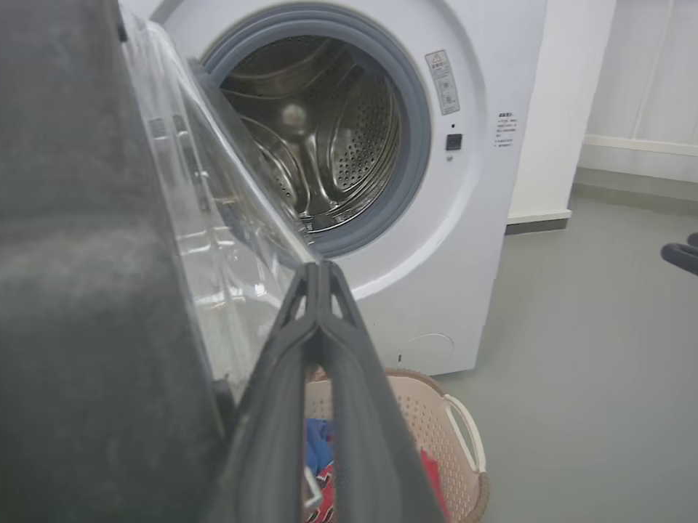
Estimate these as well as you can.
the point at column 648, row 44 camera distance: 1444 mm
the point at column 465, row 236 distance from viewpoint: 575 mm
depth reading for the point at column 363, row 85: 804 mm
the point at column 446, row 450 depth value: 531 mm
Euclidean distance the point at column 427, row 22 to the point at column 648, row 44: 1636 mm
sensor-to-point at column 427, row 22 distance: 432 mm
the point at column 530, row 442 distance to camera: 638 mm
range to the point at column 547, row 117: 1127 mm
